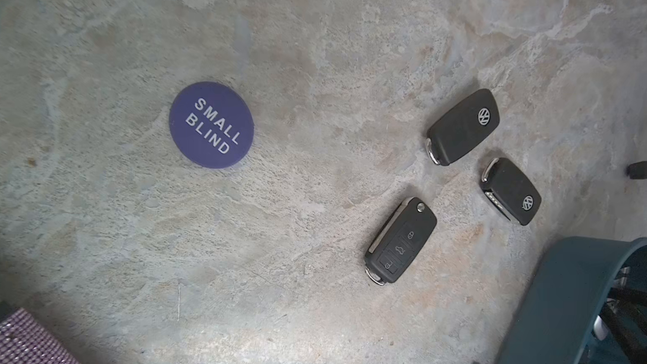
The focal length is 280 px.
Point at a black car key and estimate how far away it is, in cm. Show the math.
Pixel: (399, 241)
Edge pixels: (381, 229), (416, 254)
Span in pixels = √((416 − 381)² + (254 − 229)²) = 43 px
Actual span ≈ 3.3 cm
Depth = focal length × actual span / span in pixels = 280 × 3.3 / 43 = 21.5 cm
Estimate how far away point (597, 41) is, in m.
0.271
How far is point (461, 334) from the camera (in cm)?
26.7
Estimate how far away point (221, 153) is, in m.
0.172
